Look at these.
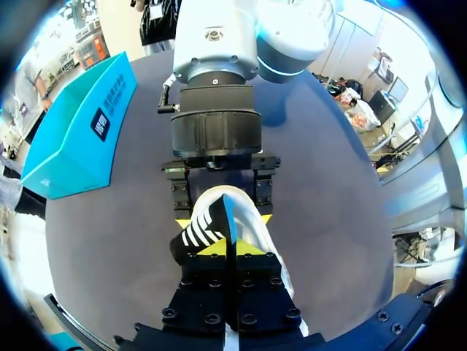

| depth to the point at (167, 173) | 6.6 inches |
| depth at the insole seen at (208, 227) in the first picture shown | 4.6 inches |
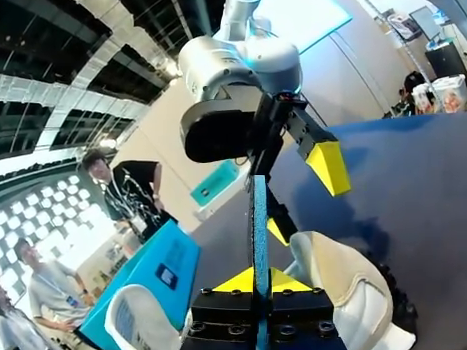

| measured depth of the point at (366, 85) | 75.9 inches |
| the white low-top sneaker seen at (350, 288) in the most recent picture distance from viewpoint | 3.1 inches |
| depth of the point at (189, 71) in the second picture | 11.9 inches |
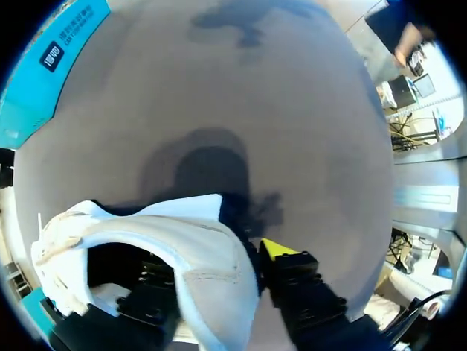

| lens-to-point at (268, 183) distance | 6.1 inches |
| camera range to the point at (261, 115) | 6.2 inches |
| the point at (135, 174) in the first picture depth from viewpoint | 9.9 inches |
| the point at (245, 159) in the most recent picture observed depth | 6.0 inches |
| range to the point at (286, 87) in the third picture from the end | 15.0 inches |
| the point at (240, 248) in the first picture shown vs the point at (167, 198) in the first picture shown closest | The point at (240, 248) in the first picture shown |
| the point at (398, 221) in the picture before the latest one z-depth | 7.3 inches |
